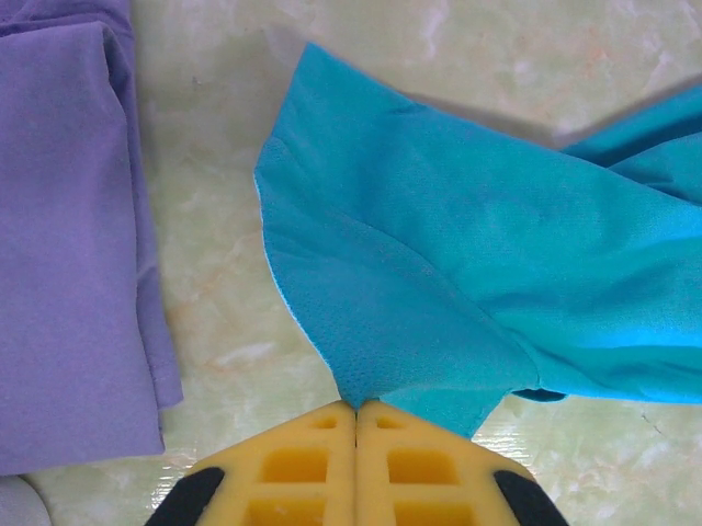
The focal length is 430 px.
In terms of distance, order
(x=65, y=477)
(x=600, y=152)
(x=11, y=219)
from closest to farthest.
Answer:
1. (x=11, y=219)
2. (x=65, y=477)
3. (x=600, y=152)

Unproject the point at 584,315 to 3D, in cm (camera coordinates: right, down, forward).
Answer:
(11.7, 2.6, 21.5)

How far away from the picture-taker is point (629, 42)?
0.258 metres

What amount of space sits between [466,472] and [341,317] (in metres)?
0.079

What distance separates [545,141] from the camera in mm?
249

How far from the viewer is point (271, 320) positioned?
0.223 meters

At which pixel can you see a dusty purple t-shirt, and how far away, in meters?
(66, 242), 0.179 meters

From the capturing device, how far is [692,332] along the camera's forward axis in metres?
0.209

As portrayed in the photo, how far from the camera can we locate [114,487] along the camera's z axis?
8.28 inches

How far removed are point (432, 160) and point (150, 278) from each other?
0.486 feet

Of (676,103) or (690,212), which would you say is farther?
(676,103)

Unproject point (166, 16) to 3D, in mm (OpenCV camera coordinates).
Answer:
(-91, -122, 211)

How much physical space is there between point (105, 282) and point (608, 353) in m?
0.245

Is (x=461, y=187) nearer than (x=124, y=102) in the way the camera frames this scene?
No

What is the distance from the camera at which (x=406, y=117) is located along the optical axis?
222mm

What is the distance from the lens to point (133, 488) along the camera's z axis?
212 millimetres

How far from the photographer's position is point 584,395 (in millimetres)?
225

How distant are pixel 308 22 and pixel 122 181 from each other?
12.5 centimetres
